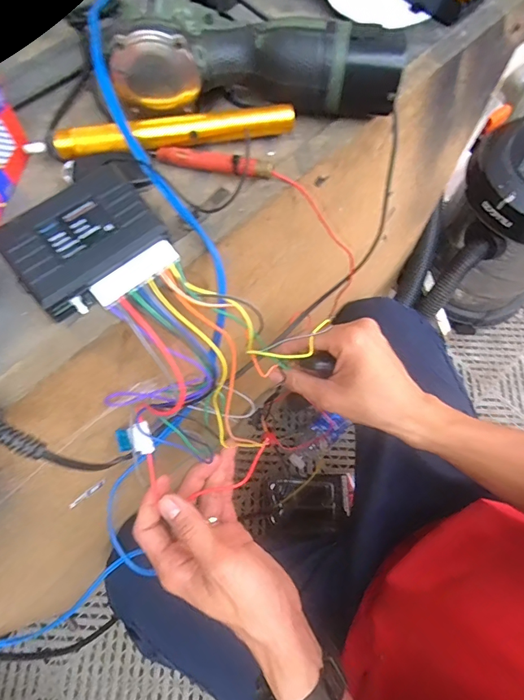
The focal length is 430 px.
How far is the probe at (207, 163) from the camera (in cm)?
29.6
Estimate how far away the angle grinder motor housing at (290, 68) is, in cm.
29.5
